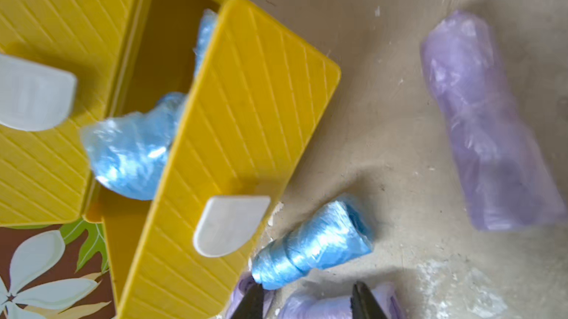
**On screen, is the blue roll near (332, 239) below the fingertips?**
No.

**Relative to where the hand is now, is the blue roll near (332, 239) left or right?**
The answer is right.

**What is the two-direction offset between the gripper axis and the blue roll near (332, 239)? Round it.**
Move the gripper 2 centimetres right and 4 centimetres down.

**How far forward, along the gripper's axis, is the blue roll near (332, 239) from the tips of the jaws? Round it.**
About 7 centimetres.

